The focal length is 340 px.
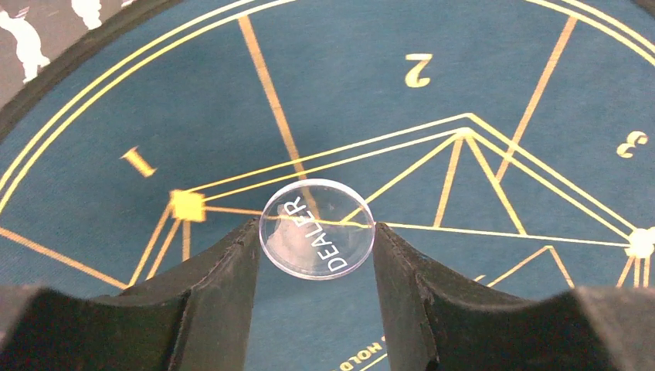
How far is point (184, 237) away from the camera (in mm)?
185

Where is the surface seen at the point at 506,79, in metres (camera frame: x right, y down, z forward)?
(0.099, -0.058, 0.177)

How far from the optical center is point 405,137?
0.181m

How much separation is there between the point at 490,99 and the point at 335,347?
0.589 feet

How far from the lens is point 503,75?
0.577 feet

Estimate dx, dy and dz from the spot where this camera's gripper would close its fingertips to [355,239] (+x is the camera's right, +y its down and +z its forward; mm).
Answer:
(18, 6, 2)

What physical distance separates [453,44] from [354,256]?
0.118 metres

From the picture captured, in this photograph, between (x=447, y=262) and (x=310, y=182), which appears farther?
(x=447, y=262)

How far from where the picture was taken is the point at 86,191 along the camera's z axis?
17.2 centimetres

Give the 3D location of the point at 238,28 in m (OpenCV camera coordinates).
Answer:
(-0.039, -0.075, 0.156)

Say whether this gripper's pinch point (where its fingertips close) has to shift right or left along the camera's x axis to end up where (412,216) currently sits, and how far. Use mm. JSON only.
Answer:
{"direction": "right", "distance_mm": 56}

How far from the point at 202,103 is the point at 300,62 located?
5.2 cm

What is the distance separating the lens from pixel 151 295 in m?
0.068

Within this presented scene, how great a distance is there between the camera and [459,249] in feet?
0.680

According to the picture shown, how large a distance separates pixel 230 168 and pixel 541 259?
20.5 centimetres

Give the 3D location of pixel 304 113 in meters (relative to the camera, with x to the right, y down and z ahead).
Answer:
(-0.009, -0.039, 0.171)

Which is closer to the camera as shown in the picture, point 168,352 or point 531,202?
point 168,352

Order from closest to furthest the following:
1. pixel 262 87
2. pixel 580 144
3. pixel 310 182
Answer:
pixel 310 182, pixel 262 87, pixel 580 144

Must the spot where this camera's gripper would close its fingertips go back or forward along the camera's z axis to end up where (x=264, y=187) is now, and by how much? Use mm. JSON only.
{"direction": "forward", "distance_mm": 32}

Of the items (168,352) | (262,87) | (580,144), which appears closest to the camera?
(168,352)

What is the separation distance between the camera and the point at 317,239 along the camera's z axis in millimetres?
150

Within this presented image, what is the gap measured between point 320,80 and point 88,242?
0.499 feet

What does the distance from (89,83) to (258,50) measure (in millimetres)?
82

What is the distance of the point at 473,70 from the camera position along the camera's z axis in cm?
17.4

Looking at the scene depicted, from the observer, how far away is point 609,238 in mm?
217

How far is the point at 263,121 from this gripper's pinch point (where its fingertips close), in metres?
0.062
